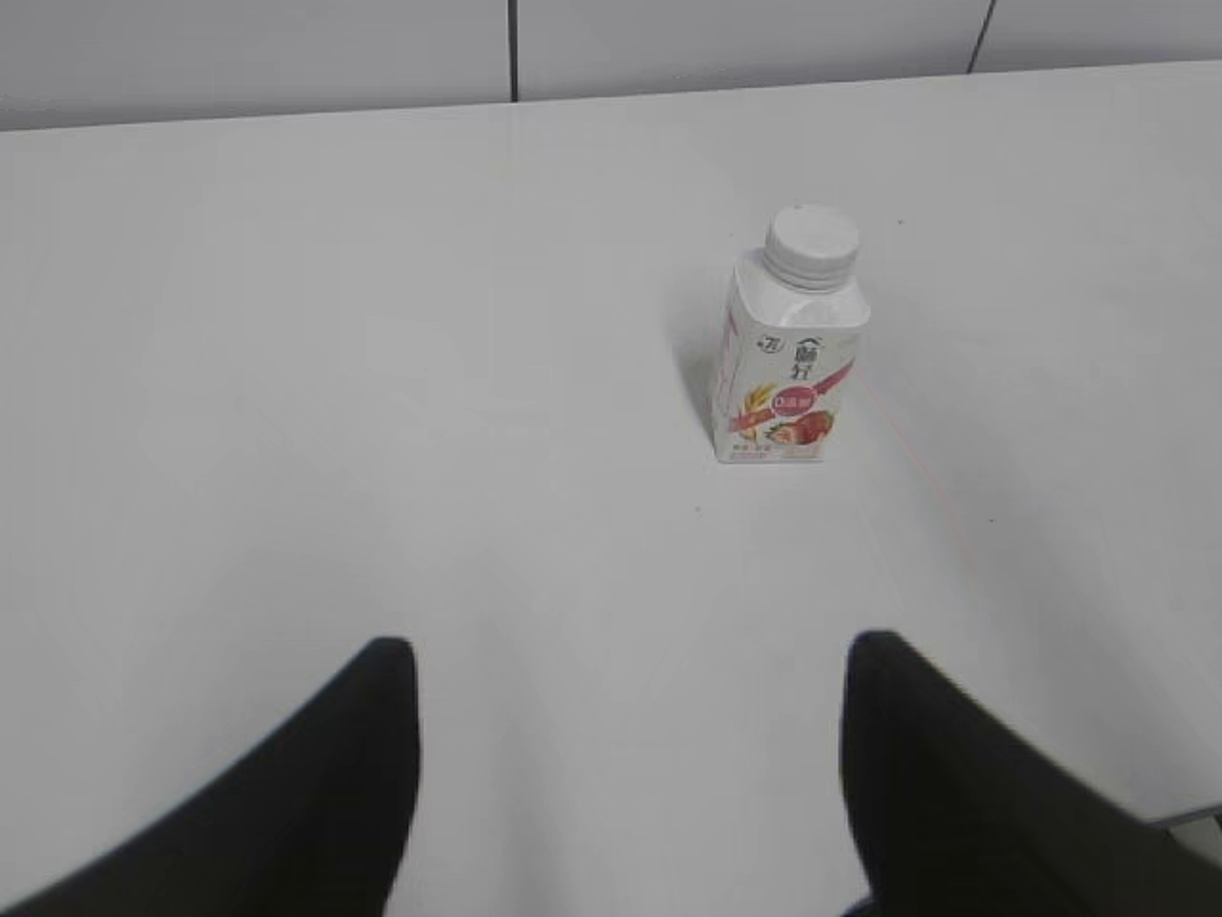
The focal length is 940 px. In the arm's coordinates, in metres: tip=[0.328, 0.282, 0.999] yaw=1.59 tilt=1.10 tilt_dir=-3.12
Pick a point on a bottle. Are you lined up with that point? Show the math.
Bottle: at (785, 365)
Going straight down, the gripper lands: below the picture
Offset right in the picture ~ 0.069 m
Offset up in the picture ~ 0.234 m
Picture right, in the arm's axes = (cos(yaw), sin(yaw)) = (cos(1.59), sin(1.59)) = (-0.019, 1.000)
Picture up, in the arm's axes = (-sin(yaw), cos(yaw)) = (-1.000, -0.019)
Move = offset right * picture right + offset up * picture up = 0.069 * (-0.019, 1.000) + 0.234 * (-1.000, -0.019) = (-0.235, 0.065) m
Goal = tip + move = (0.328, 0.282) + (-0.235, 0.065) = (0.093, 0.347) m
Length of the move = sqrt((-0.235)**2 + 0.065**2) = 0.244 m
Lined up (within 0.02 m)? 0.244 >= 0.02, so no
